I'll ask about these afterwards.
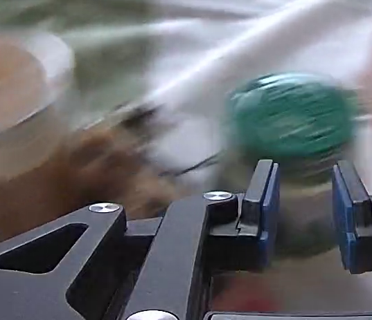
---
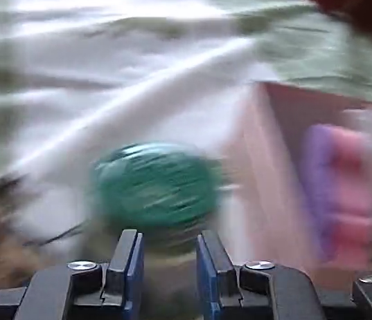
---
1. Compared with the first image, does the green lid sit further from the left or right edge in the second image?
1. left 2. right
2
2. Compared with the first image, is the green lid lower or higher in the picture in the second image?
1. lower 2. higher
1
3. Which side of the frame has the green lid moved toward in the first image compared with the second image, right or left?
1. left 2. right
2
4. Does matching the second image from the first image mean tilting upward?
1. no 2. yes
2
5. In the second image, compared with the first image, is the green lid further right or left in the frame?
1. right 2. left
2
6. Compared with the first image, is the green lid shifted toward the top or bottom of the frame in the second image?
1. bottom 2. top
1
